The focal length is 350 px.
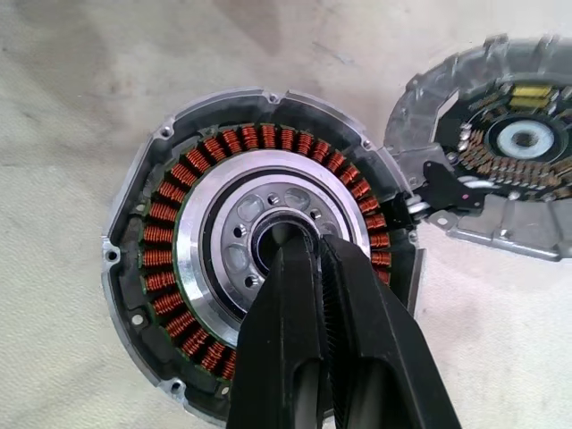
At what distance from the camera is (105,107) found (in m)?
0.12

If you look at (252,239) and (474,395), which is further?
(474,395)

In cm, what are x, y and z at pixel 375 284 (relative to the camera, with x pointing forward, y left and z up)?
(7.0, -1.9, -1.4)

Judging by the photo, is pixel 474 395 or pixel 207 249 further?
pixel 474 395

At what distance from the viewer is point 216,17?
14.4 cm

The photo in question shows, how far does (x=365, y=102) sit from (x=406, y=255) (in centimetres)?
7.4

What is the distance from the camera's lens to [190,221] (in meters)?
0.10

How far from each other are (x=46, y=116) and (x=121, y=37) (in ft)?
0.13

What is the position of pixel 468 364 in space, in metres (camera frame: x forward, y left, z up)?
(0.142, -0.076, -0.061)

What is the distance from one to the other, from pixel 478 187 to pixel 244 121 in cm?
7.9

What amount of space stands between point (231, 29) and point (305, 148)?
0.227ft

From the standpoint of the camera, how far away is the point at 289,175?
4.29 inches

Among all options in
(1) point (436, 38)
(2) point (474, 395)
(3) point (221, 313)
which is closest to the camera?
(3) point (221, 313)

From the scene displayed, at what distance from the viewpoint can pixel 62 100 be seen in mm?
121

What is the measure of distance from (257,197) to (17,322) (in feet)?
0.26

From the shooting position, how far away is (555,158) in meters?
0.13

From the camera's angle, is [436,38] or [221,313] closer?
[221,313]

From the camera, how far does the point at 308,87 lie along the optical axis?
14.8 centimetres

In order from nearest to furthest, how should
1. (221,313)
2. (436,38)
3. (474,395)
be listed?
(221,313), (474,395), (436,38)

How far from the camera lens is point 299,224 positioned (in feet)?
0.35

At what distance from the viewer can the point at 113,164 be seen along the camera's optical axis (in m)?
0.12

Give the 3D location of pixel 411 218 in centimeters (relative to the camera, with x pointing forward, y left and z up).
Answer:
(12.2, -4.5, -0.2)
